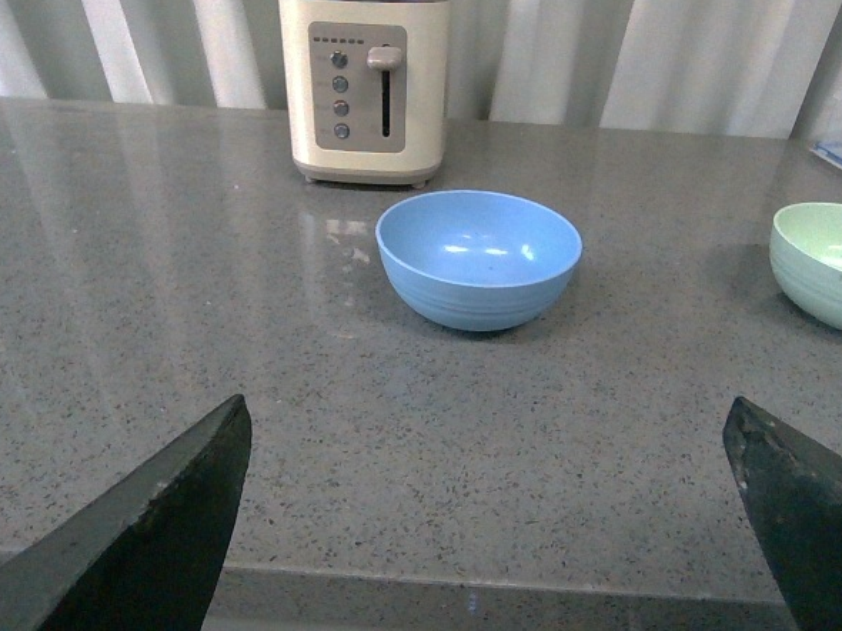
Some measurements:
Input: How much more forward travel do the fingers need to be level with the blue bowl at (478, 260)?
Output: Roughly 31.8 cm.
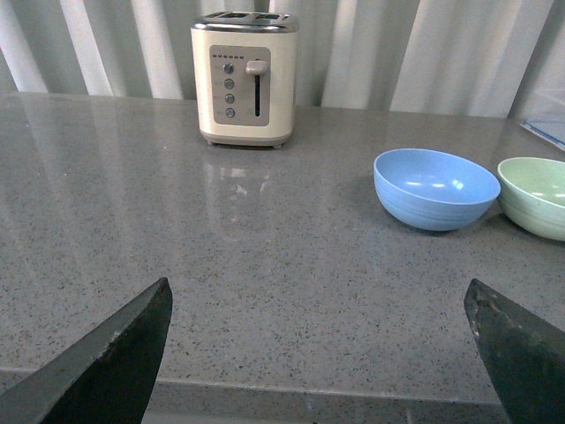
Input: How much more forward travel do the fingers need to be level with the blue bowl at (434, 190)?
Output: Roughly 31.7 cm.
